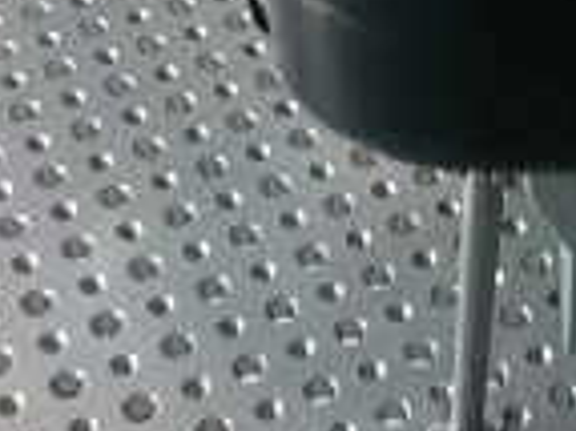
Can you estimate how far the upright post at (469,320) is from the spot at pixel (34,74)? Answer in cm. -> 19.0 cm
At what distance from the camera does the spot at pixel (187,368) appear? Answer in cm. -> 32.6 cm
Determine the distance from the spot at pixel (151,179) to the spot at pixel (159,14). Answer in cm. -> 7.1 cm
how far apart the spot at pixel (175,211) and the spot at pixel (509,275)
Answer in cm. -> 9.8 cm
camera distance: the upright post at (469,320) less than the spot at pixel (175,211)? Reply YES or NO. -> YES
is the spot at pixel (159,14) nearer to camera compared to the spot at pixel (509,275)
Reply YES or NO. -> NO
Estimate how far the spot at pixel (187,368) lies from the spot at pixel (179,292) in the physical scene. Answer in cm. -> 2.5 cm
